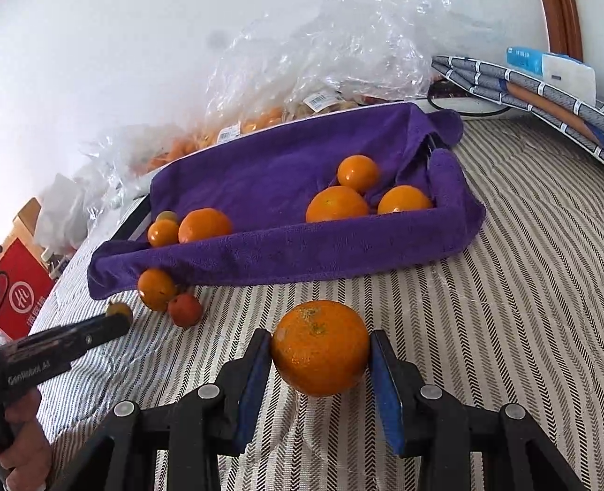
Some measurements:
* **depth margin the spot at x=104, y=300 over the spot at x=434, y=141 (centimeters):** 4.8
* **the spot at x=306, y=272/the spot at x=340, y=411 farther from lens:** spot at x=306, y=272
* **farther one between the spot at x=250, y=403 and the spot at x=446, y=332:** spot at x=446, y=332
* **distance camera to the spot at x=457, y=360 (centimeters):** 11.3
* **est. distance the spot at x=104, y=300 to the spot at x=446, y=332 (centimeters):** 31.7
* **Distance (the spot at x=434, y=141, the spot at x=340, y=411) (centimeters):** 20.8
